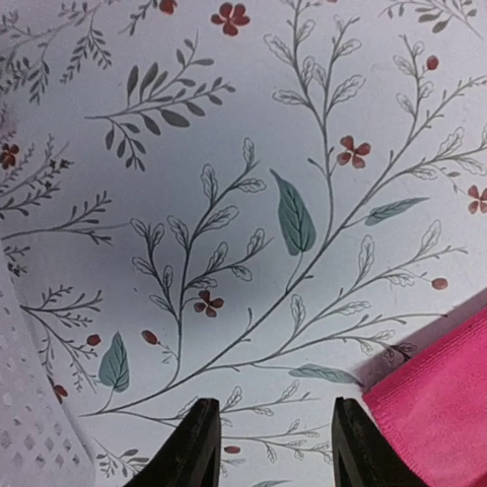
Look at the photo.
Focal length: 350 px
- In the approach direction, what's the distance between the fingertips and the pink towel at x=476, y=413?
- 28 millimeters
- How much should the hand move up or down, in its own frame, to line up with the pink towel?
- 55 millimeters down
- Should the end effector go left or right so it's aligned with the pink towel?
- right
